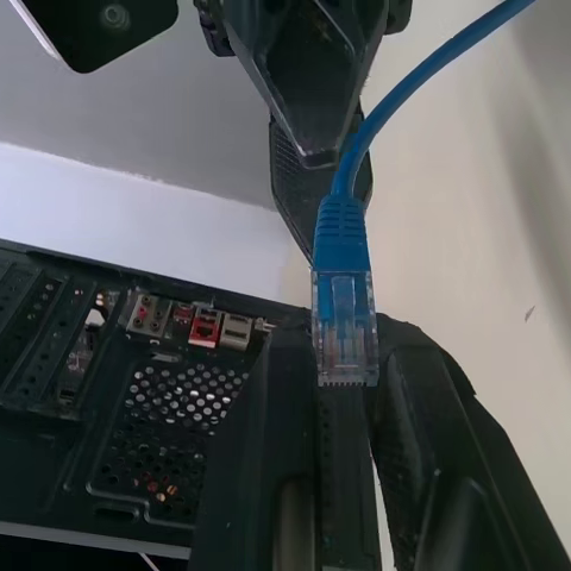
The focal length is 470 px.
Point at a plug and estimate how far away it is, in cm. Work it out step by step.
Pixel: (344, 326)
Opposite edges: (312, 293), (372, 289)
Size in pixels = sqrt((372 - 312)^2 + (293 - 289)^2) = 60 px
Physical size ≈ 1.1 cm
Depth = focal length * physical size / size in pixels = 470 * 1.1 / 60 = 8.6 cm
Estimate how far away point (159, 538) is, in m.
0.240
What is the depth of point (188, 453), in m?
0.276
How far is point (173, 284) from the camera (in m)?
0.363
